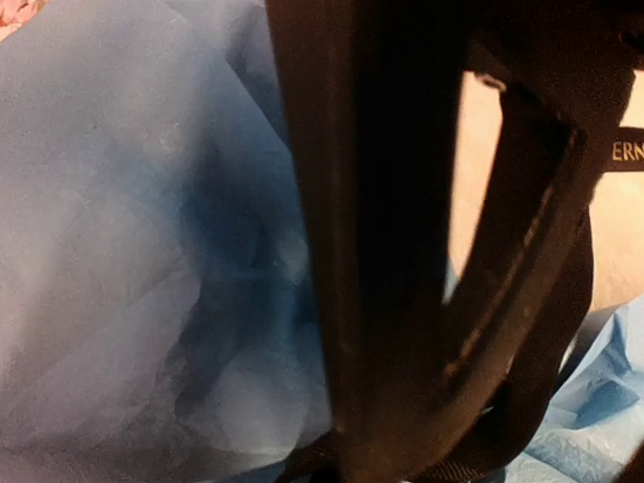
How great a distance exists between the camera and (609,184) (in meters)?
0.173

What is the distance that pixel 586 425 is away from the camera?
97 millimetres

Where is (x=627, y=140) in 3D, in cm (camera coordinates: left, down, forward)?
(-16.7, -5.8, 18.0)

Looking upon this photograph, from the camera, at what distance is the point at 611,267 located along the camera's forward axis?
159 mm

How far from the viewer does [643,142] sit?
179mm

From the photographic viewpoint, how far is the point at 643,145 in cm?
17.8

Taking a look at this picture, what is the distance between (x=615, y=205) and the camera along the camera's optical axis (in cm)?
16.9

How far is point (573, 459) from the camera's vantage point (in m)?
0.094

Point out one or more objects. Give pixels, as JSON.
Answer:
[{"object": "screw", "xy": [638, 40]}]

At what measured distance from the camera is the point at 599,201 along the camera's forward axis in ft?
0.559
